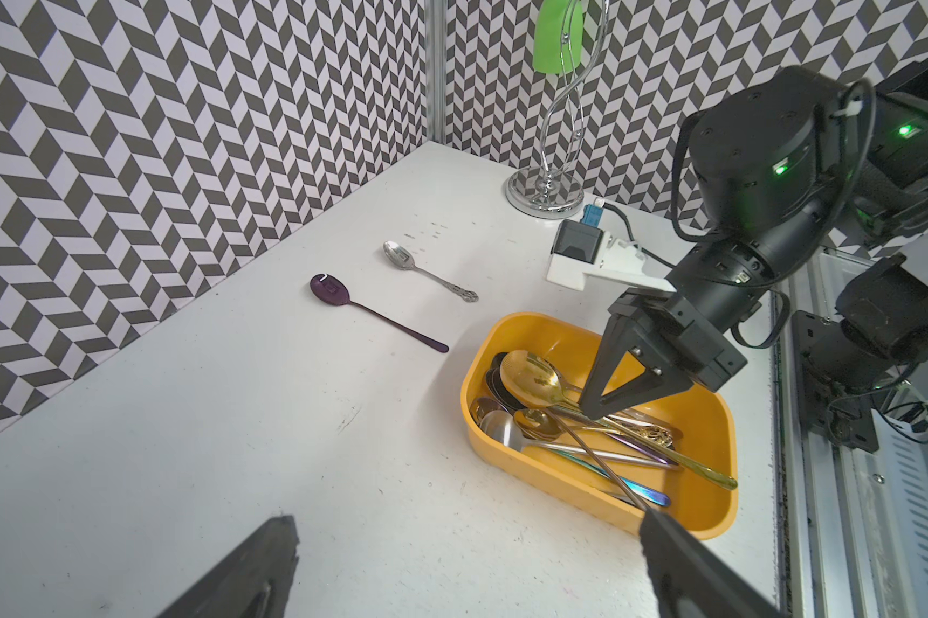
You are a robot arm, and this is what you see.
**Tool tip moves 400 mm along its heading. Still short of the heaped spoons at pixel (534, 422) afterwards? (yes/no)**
No

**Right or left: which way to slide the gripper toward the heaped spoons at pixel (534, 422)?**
Right

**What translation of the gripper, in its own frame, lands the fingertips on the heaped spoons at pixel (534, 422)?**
Right 96 mm, down 177 mm, forward 226 mm

